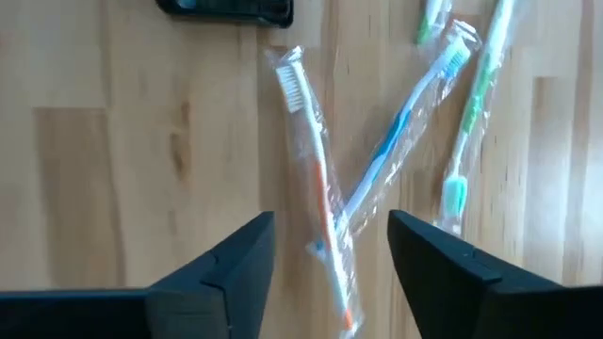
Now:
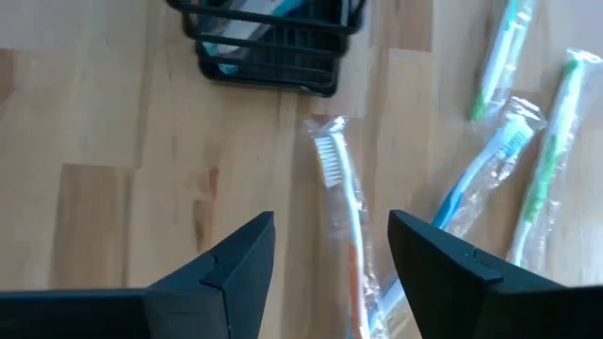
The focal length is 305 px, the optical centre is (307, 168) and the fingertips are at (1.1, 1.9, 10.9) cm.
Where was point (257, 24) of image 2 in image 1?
out of view
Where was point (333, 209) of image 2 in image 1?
[297, 132]
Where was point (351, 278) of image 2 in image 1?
[318, 191]
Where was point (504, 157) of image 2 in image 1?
[445, 77]
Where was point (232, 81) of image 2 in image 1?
[190, 15]
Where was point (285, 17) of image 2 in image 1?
out of view
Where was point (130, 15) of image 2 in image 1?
out of view
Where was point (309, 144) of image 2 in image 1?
[271, 74]
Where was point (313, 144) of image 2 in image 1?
[275, 74]
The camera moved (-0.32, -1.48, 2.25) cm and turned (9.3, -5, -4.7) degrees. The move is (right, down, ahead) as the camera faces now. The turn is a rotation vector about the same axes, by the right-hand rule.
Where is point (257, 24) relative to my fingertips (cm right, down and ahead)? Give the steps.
In image 1: out of view, so can't triangulate
Depth ~ 17.3 cm
Right of the camera = (x - centre x) * depth / focal length = (257 - 307) * 17.3 / 305 = -2.8 cm
Down from the camera = (y - centre y) * depth / focal length = (24 - 168) * 17.3 / 305 = -8.2 cm
From the fingertips = (right, down, depth) - fingertips = (-2.8, -8.2, 17.3) - (1.1, 1.9, 10.9) = (-3.9, -10.1, 6.4) cm
Is that point where the fingertips would close? no
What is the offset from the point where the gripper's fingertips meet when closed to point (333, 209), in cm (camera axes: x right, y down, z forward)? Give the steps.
In image 1: (297, 132)
Lens distortion: small
Without the rotation = (297, 132) rotated by (-9.3, 5, 4.7) degrees = (325, 182)
Disparity in y = 182 - 209 = -27 px
Pixels from centre = 182 - 168 = 14 px
Depth = (focal length * move down - pixels from centre * move ahead) / disparity = (305 * (-1.48) - 14 * 2.25) / (-27) = (-451.4 - 31.5) / (-27) = -482.9 / (-27) = 17.9 cm
Right of the camera = (x - centre x) * depth / focal length = (333 - 307) * 17.9 / 305 = 1.5 cm
Down from the camera = (y - centre y) * depth / focal length = (209 - 168) * 17.9 / 305 = 2.4 cm
From the fingertips = (right, down, depth) - fingertips = (1.5, 2.4, 17.9) - (1.1, 1.9, 10.9) = (0.4, 0.5, 7.0) cm
Is that point where the fingertips would close? no
